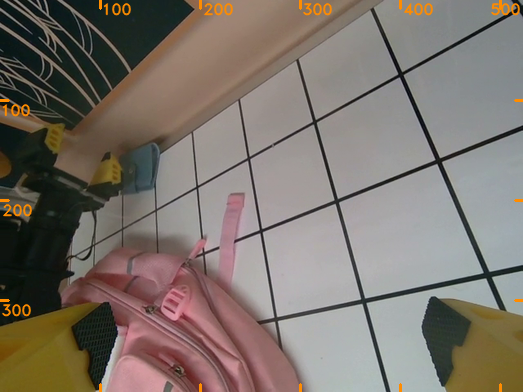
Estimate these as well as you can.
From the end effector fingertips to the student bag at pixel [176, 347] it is 29 cm.
